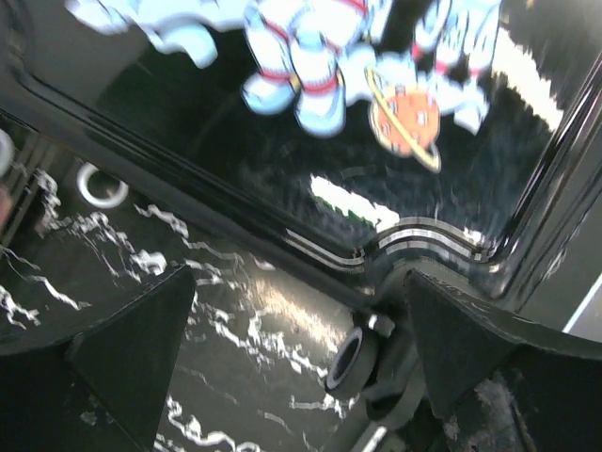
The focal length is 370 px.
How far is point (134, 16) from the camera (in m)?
0.192
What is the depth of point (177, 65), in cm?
19.3
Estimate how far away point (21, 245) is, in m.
0.412
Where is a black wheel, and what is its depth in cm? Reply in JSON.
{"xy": [352, 366], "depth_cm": 22.7}
